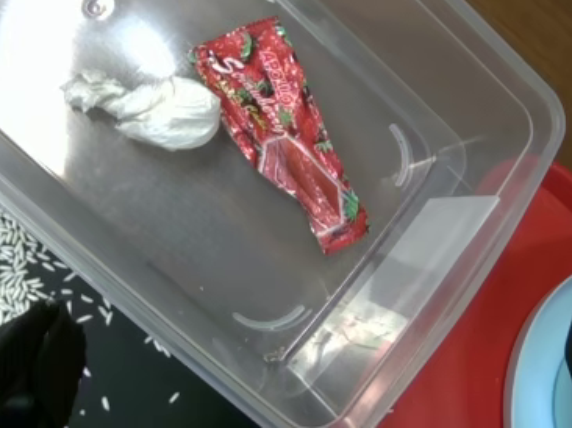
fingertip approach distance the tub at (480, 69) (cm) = 16.3
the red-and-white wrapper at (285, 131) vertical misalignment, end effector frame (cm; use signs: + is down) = 4.4
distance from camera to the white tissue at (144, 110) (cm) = 24.7
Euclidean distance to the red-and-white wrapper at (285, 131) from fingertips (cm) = 19.4
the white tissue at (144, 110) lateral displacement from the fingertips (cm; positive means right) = -8.8
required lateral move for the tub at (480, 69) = right
